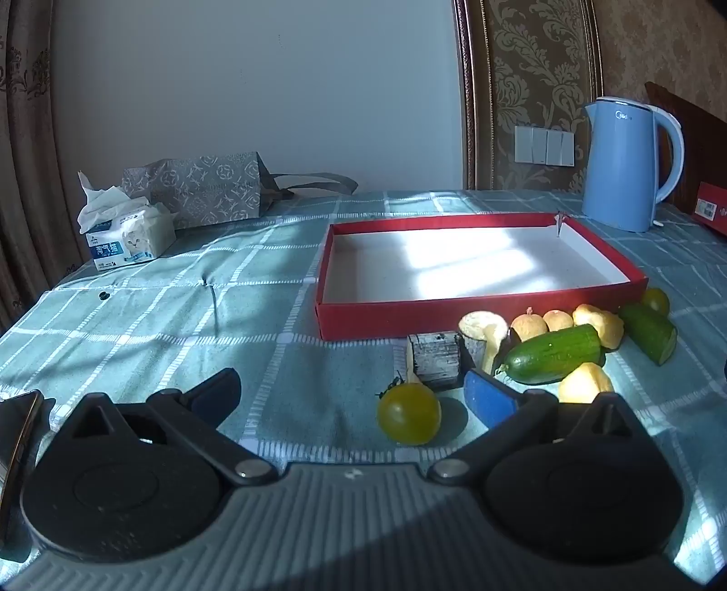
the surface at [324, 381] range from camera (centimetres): 22.3
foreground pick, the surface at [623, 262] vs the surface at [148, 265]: surface at [623, 262]
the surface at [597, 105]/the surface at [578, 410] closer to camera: surface at [578, 410]
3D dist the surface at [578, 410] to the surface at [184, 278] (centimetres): 41.7
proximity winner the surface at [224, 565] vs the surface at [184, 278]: surface at [224, 565]
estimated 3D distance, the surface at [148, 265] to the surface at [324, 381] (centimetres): 37.5
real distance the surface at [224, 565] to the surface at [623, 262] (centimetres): 39.1
